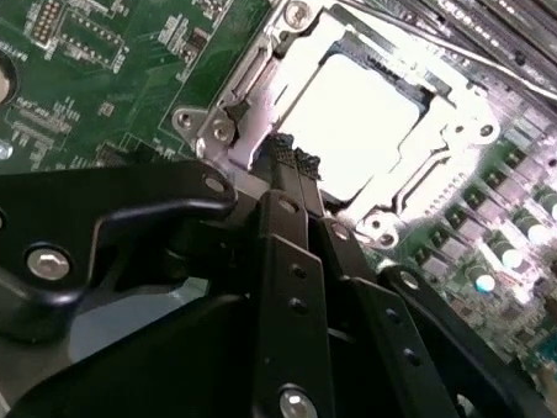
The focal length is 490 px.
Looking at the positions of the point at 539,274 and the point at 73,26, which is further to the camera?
the point at 539,274

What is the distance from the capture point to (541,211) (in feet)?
0.659

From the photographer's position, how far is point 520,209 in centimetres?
20.0

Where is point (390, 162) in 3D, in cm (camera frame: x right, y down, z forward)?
(4.0, -1.7, 17.9)

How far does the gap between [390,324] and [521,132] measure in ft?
0.417

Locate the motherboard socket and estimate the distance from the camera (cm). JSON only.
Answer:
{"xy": [346, 122], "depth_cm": 16.9}

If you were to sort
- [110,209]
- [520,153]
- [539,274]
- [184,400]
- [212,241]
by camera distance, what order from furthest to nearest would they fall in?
1. [539,274]
2. [520,153]
3. [212,241]
4. [110,209]
5. [184,400]

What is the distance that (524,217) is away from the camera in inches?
7.94

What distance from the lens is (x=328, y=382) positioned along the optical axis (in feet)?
0.231

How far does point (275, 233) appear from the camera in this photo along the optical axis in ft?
0.342

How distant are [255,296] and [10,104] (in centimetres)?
13.2

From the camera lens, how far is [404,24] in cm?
16.0

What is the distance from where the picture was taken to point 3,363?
2.53 inches

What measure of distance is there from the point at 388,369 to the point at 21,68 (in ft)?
0.496

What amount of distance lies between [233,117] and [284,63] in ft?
0.081

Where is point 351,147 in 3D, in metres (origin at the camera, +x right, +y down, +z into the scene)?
(0.026, -0.022, 0.174)

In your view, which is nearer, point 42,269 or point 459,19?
point 42,269

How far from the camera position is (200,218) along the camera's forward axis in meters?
0.107
